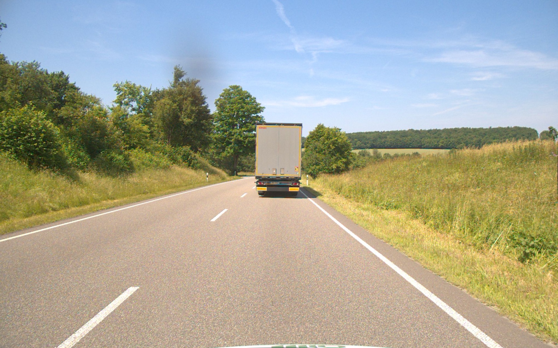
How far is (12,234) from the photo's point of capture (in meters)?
10.5

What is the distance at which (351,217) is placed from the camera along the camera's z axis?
1522 centimetres

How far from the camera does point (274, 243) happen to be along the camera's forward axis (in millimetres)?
9902

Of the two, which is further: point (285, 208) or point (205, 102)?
point (205, 102)

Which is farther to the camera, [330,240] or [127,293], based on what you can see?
[330,240]

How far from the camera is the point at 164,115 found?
63818mm

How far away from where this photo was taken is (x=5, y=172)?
61.7 feet

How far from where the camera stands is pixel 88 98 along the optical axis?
153ft

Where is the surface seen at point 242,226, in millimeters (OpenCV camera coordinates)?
(-1105, 1431, 12627)

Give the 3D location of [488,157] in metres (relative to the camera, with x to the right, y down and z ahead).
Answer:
(9.76, -0.64, 22.31)

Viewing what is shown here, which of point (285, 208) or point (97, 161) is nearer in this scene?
point (285, 208)

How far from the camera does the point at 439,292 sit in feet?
19.7

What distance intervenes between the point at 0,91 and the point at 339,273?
32.6 metres

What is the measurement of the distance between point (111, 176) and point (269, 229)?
22640 millimetres

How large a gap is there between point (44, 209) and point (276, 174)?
11.7 meters

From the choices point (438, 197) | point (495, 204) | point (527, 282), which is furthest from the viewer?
point (438, 197)

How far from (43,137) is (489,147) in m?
22.7

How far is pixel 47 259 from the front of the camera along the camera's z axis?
7.81 m

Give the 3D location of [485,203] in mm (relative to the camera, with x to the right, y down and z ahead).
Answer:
(5060, 777, 11783)

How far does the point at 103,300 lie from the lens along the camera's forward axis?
545 centimetres

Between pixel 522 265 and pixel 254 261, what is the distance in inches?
177

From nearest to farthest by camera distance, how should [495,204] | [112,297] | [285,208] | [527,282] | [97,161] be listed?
[112,297], [527,282], [495,204], [285,208], [97,161]

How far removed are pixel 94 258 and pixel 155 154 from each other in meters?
44.8
